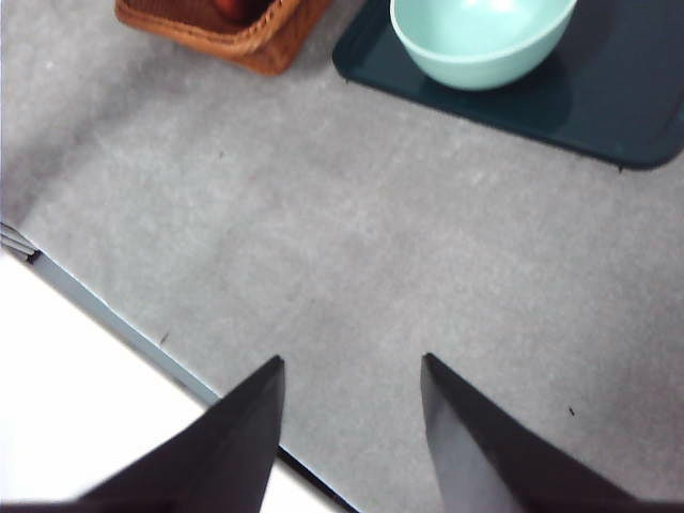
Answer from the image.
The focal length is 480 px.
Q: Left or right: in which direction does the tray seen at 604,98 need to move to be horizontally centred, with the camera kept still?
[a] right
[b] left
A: [b]
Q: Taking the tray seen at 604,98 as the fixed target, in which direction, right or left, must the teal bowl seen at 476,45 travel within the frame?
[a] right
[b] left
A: [a]
